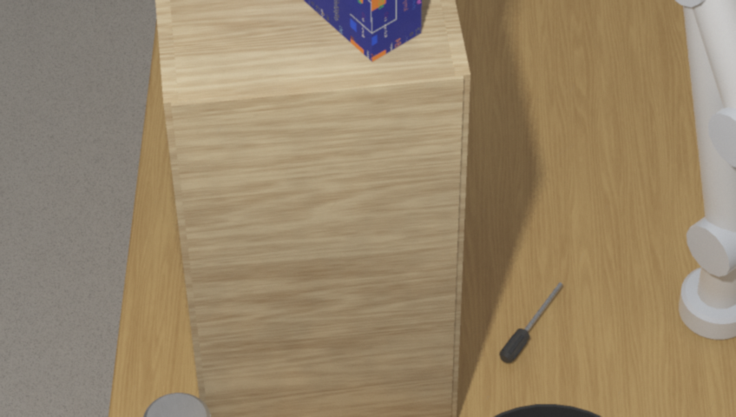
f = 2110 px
So how far away from us is the spot at pixel (338, 143) in this picture?
Options: 21.8 ft | 11.4 ft | 3.1 ft | 5.9 ft
5.9 ft
So how far away from us is the screwdriver @ (523, 334) in this picture?
Options: 7.3 ft | 15.7 ft
7.3 ft
So how far away from us is the spot at pixel (169, 212) in this picture?
Options: 16.9 ft | 7.7 ft | 3.5 ft | 1.6 ft
7.7 ft
So how far away from us is the spot at pixel (570, 286) in this picture?
Options: 4.2 ft | 1.3 ft | 7.5 ft | 2.3 ft
7.5 ft
So how far away from us is the spot at pixel (293, 300) in this picture?
Options: 3.1 ft | 13.5 ft | 6.4 ft | 28.4 ft
6.4 ft
So how far away from us is the spot at pixel (509, 361) in this picture?
Options: 7.2 ft | 2.0 ft | 3.8 ft
7.2 ft
